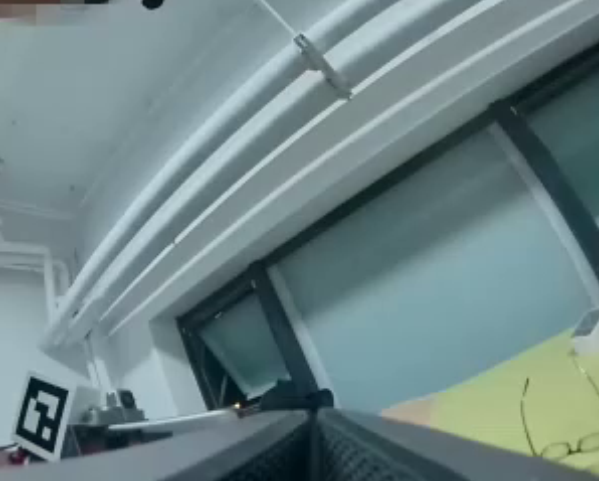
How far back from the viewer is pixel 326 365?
1756 mm

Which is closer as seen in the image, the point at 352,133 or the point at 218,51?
the point at 352,133

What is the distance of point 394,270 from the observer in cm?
161.4

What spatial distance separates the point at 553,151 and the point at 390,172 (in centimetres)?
89.5

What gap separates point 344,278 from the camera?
69.27 inches

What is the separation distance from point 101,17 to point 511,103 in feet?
8.25

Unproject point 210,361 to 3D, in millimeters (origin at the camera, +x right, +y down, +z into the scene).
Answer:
(-731, 972, 2291)

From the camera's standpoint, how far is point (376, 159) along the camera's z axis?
1431 mm

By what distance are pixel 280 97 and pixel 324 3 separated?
3.001 ft

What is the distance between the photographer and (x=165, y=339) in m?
2.16

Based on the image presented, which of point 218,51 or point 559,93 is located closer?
point 559,93

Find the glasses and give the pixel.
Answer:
[589,445]

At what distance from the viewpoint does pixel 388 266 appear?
5.361 ft

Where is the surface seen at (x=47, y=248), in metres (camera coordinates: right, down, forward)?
(-2.247, 0.043, 2.263)

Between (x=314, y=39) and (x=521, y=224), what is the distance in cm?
126.6

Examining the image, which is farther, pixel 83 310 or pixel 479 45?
pixel 83 310

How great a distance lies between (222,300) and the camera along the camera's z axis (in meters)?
2.12

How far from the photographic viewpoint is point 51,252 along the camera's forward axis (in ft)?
7.58
